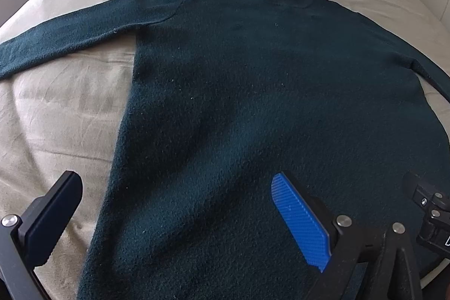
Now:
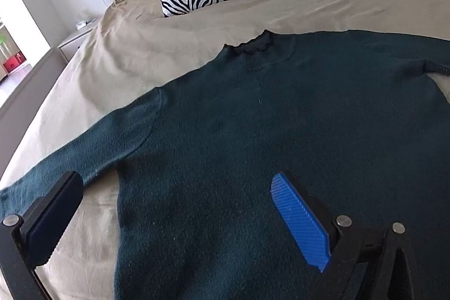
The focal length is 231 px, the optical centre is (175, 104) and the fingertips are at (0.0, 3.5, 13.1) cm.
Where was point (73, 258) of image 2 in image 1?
[67, 108]
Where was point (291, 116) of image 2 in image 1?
[301, 44]
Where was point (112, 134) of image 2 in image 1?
[134, 8]
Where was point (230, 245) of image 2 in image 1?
[245, 117]
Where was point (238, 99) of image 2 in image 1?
[258, 16]
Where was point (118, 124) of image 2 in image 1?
[140, 2]
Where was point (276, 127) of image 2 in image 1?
[289, 45]
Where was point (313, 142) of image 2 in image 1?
[318, 67]
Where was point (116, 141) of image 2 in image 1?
[137, 13]
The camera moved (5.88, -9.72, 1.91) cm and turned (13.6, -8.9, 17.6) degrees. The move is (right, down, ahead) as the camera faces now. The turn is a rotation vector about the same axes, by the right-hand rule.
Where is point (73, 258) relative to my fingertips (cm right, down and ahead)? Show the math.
Match in image 1: (67, 108)
Lens distortion: too large to triangulate
Depth by eye ≈ 21.4 cm
Right of the camera ≈ -12.4 cm
Down from the camera ≈ 18.8 cm
Offset = (right, down, depth) - fingertips = (-12.4, 18.8, 21.4) - (0.0, 3.5, 13.1) = (-12.4, 15.3, 8.3) cm
Would the fingertips close on that exact spot? no
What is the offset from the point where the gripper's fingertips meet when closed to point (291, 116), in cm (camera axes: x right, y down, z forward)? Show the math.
Match in image 1: (301, 44)
Lens distortion: too large to triangulate
Depth by eye ≈ 26.6 cm
Right of the camera ≈ 14.6 cm
Down from the camera ≈ 1.5 cm
Offset = (right, down, depth) - fingertips = (14.6, 1.5, 26.6) - (0.0, 3.5, 13.1) = (14.6, -2.0, 13.5) cm
Would the fingertips close on that exact spot? no
